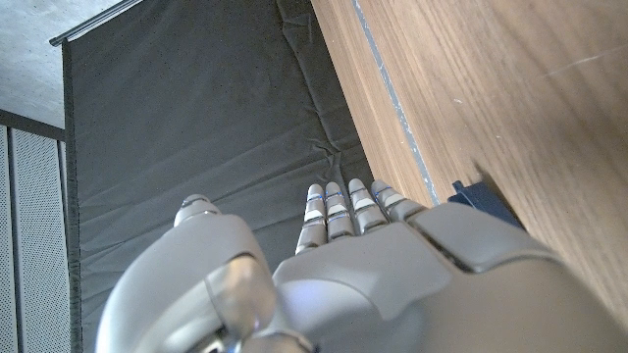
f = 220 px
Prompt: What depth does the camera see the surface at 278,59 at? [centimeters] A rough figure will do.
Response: 62 cm

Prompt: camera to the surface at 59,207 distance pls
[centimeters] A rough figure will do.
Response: 114 cm

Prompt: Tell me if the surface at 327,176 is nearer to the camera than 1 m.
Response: yep

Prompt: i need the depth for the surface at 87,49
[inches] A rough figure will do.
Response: 30 in

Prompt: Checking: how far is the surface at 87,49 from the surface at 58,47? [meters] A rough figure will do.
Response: 0.18 m

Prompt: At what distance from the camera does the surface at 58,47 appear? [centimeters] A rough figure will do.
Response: 81 cm

